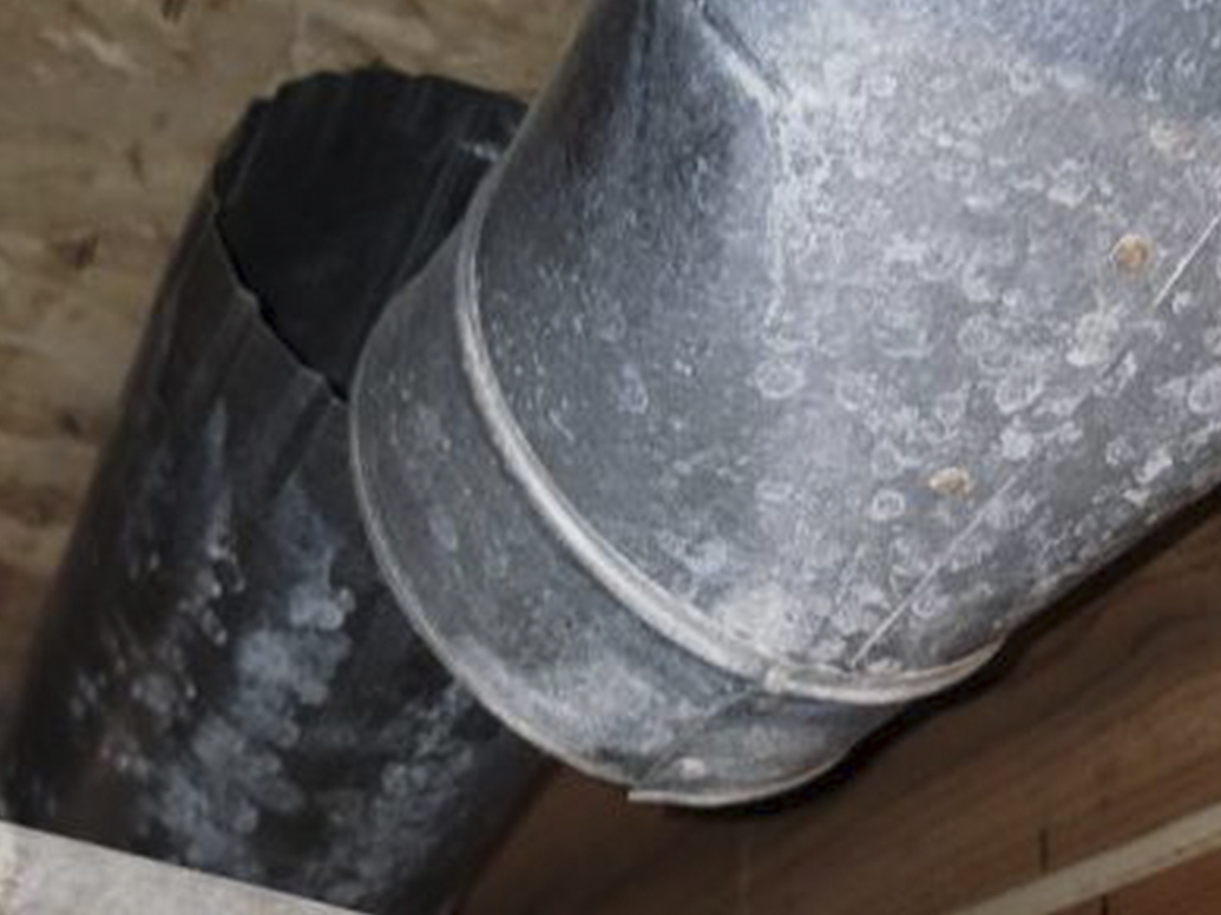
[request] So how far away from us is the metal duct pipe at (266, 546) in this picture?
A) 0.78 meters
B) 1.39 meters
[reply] B
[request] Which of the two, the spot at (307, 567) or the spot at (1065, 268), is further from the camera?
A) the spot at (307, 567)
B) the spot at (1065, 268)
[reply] A
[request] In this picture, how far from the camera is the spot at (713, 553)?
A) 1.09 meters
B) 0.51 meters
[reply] A
